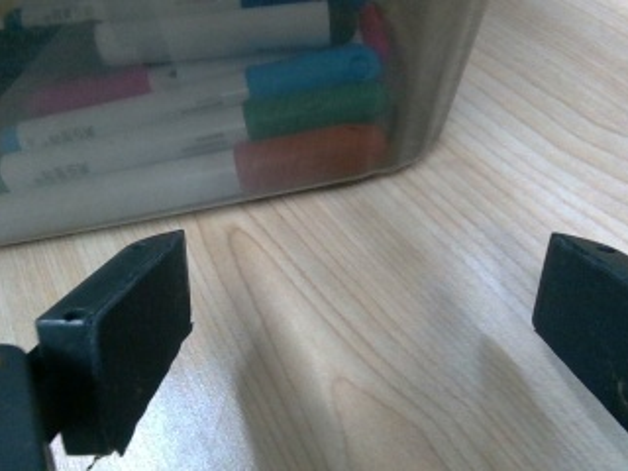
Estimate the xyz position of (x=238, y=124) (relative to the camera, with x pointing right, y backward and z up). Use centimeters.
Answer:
(-2.4, -13.7, 3.6)

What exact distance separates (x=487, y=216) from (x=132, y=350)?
109mm

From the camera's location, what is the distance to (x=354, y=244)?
0.13 m

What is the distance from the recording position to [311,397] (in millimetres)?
110

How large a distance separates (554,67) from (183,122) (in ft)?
0.47

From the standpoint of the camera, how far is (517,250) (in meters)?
0.13

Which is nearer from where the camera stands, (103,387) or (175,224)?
(103,387)

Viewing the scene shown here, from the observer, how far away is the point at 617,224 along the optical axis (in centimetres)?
12.8

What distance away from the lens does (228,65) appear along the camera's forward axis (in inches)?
5.20

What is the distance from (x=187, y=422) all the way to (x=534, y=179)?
128 millimetres

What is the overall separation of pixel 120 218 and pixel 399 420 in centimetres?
10.7

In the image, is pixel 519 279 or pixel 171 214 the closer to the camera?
pixel 519 279

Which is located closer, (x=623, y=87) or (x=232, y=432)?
(x=232, y=432)

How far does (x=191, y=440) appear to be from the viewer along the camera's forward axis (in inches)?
4.20

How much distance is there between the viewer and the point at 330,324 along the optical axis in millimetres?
120

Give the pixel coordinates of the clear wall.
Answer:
(434,59)

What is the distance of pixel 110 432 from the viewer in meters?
0.06

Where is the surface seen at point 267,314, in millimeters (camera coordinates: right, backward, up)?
(-13, -123, -23)
